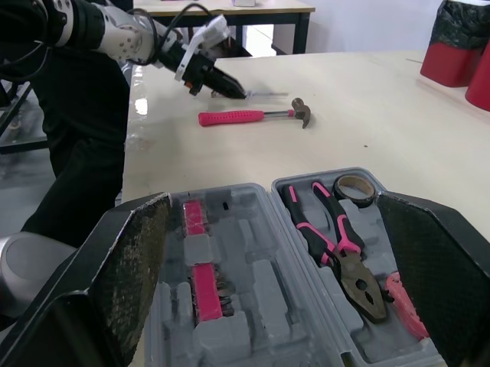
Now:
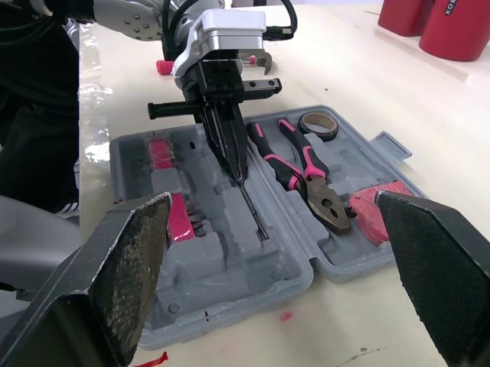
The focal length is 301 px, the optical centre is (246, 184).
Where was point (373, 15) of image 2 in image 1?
[415, 63]
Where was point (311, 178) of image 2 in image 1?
[345, 253]
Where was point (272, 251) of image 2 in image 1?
[301, 338]
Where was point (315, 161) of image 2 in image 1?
[349, 234]
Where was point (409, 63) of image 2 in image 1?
[455, 116]
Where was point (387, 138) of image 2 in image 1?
hidden
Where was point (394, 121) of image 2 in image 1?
[438, 185]
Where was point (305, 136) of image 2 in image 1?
[340, 202]
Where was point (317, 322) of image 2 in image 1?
out of view
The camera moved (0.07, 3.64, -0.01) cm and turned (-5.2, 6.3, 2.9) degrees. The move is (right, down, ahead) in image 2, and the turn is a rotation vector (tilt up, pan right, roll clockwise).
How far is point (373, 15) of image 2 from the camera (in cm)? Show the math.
Same point in image 1: (415, 63)
Lens distortion: small
With the camera's turn undone = (415, 63) rotated by (5.2, -6.3, -2.9) degrees = (373, 30)
Parallax in y = 30 - 15 = 15 px
Pixels from centre = 30 - 184 = -154 px
Depth = (focal length * move down - pixels from centre * move ahead) / parallax = (301 * 3.64 - (-154) * (-0.01)) / 15 = (1095.64 - 1.54) / 15 = 1094.1 / 15 = 72.9 cm
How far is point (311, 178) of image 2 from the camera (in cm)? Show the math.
Same point in image 1: (345, 253)
Lens distortion: small
With the camera's turn undone = (345, 253) rotated by (5.2, -6.3, -2.9) degrees = (311, 219)
Parallax in y = 219 - 178 = 41 px
Pixels from centre = 219 - 184 = 35 px
Depth = (focal length * move down - pixels from centre * move ahead) / parallax = (301 * 3.64 - 35 * (-0.01)) / 41 = (1095.64 - (-0.35)) / 41 = 1095.99 / 41 = 26.7 cm
